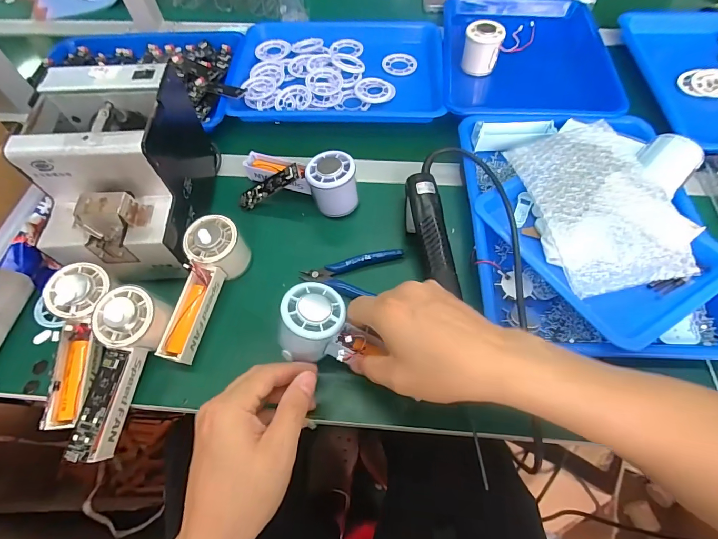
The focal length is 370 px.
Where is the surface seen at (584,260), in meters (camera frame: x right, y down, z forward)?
(0.231, -0.009, 0.380)

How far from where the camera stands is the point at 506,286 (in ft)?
1.31

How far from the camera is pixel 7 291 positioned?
373 mm

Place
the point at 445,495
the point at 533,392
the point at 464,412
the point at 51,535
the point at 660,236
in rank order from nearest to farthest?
1. the point at 533,392
2. the point at 464,412
3. the point at 660,236
4. the point at 445,495
5. the point at 51,535

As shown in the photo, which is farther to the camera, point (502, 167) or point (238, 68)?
point (238, 68)

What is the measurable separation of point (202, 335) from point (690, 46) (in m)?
0.86

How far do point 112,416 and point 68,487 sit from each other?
0.96 meters

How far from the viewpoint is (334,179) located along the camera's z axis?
0.42 meters

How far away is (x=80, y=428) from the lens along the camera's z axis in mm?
321

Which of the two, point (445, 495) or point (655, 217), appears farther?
point (445, 495)

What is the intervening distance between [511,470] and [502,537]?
0.244 ft

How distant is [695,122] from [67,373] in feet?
2.69

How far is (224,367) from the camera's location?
15.40 inches

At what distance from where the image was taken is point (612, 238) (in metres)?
0.38

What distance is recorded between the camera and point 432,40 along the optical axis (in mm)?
636

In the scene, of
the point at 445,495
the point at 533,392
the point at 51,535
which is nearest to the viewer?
the point at 533,392

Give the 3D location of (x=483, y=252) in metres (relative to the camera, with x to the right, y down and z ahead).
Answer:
(0.134, -0.018, 0.400)

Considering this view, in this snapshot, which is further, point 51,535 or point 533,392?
point 51,535

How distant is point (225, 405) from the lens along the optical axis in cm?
27.1

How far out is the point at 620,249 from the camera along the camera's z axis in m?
0.38

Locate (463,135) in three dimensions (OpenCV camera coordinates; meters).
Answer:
(0.141, -0.180, 0.498)

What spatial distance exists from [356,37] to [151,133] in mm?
472

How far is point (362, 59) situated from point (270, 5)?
9.12 inches
